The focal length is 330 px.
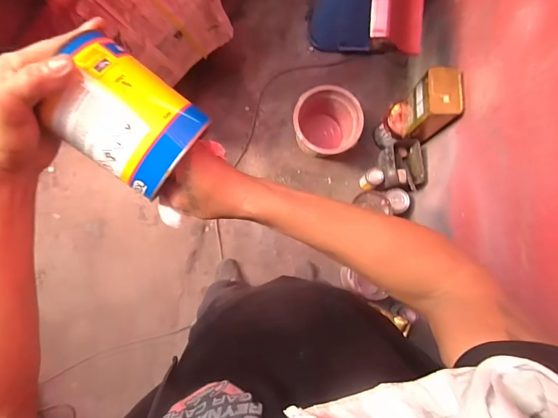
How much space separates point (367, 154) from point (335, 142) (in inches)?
6.60

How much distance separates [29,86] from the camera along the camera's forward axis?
0.783 feet

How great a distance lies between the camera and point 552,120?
78.4 centimetres

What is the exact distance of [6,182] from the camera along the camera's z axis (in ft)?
0.93

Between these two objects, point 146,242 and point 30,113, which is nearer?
point 30,113

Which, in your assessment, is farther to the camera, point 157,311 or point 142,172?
point 157,311

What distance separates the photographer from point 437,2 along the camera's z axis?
1.30 meters

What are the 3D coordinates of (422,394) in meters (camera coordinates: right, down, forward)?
(0.093, 0.121, 0.219)

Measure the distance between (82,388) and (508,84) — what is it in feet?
6.03

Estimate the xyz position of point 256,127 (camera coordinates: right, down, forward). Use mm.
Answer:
(-109, -377, 1490)

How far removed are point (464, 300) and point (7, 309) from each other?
0.42 meters

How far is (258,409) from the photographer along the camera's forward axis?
23.3 cm

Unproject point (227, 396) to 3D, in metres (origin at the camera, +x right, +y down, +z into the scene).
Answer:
(-0.040, 0.142, 0.246)

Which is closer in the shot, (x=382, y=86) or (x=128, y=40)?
(x=128, y=40)

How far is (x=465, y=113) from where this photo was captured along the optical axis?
1.09m

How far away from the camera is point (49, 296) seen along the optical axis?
1.37 m

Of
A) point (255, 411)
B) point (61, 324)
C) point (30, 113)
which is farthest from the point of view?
point (61, 324)

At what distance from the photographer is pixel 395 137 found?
1.37m

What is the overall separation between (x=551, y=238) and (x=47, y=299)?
1755 mm

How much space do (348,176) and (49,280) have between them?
1409 mm

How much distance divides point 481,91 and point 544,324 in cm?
67.0

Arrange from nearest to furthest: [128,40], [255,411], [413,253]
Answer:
[255,411]
[413,253]
[128,40]

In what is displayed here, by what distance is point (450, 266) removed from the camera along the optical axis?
0.32 meters
